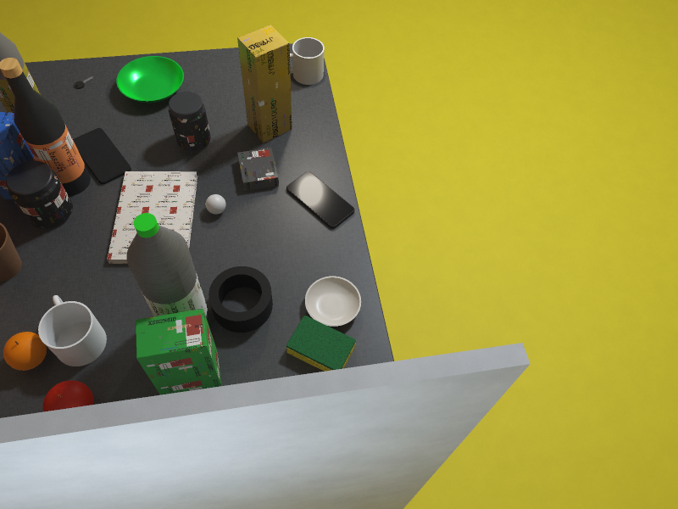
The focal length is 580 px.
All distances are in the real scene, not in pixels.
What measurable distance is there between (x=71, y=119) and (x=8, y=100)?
0.136 metres

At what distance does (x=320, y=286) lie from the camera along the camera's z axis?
1086 mm

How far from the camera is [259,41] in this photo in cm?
111.3

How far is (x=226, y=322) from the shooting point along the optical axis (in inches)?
40.03

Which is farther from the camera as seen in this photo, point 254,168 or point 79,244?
point 254,168

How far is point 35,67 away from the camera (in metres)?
1.376

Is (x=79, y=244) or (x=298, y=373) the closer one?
(x=298, y=373)

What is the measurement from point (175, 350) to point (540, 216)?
159.7 cm

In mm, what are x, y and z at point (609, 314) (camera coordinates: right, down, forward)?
(878, 194, 1889)

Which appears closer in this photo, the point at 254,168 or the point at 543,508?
the point at 254,168

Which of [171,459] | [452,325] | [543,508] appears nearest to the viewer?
[171,459]

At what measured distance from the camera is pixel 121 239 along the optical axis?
111.7cm

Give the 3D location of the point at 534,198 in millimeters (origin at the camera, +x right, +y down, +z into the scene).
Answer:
(714, -206, 2130)

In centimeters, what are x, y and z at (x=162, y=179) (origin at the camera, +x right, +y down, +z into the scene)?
(-36.4, -15.4, 119.8)

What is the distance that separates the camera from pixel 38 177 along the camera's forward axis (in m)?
1.068

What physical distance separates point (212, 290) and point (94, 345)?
0.700 feet

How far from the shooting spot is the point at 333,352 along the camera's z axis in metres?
0.998

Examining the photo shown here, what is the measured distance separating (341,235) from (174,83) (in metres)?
0.564

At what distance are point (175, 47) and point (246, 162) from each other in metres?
1.518

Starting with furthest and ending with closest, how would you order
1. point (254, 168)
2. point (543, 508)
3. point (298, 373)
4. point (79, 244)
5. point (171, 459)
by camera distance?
point (543, 508), point (254, 168), point (79, 244), point (298, 373), point (171, 459)

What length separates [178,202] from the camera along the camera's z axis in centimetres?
116.9

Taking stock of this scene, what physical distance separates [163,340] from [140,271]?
0.349ft

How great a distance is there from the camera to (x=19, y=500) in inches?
23.69
